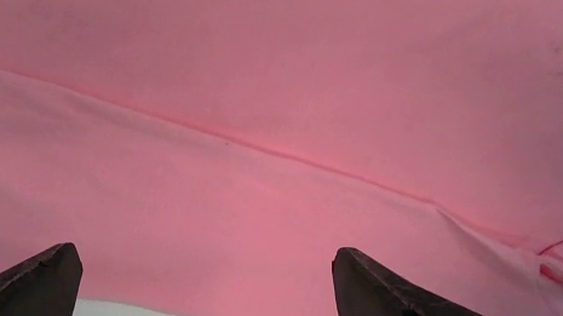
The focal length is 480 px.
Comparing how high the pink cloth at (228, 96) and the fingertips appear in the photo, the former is higher.
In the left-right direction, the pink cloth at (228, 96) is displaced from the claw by 8mm right.
